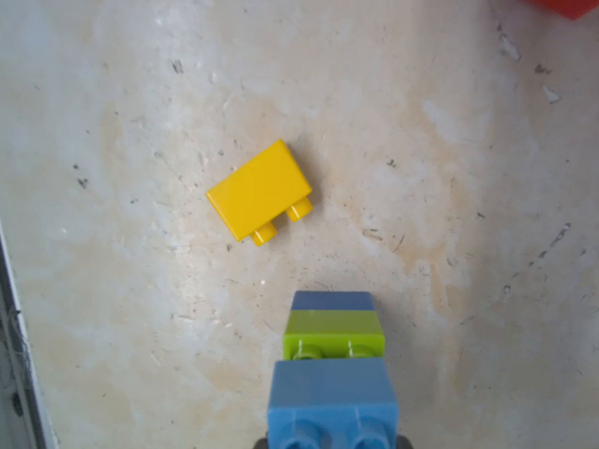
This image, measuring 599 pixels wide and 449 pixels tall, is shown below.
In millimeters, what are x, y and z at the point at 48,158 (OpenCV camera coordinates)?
(-93, -22, 136)

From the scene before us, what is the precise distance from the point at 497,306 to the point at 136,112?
0.517ft

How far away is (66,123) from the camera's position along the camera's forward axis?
0.133m

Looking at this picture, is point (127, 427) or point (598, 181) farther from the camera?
point (127, 427)

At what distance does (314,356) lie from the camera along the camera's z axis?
9.5 cm

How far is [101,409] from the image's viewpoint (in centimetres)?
15.1

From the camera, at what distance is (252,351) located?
13.9 centimetres

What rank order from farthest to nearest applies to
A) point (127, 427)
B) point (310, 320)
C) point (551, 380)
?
1. point (127, 427)
2. point (551, 380)
3. point (310, 320)

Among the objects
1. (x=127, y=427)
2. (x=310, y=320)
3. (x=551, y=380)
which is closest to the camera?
(x=310, y=320)

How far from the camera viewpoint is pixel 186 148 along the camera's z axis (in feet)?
0.426

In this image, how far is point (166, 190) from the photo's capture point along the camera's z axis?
0.133 metres

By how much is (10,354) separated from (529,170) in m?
0.234

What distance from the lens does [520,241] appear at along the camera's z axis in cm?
12.1

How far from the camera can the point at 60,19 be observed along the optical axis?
12.8 cm

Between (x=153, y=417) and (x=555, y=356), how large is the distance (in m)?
0.182

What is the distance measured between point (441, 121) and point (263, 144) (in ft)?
0.219

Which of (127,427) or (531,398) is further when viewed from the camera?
(127,427)

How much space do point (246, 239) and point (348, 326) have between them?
5.4cm

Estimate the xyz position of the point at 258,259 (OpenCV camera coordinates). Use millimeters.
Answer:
(-16, 14, 133)

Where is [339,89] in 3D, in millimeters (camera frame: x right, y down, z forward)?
(15, -45, 121)

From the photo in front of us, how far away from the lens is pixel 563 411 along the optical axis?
12.8 cm

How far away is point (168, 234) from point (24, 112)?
0.063 meters

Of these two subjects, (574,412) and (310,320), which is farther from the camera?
(574,412)
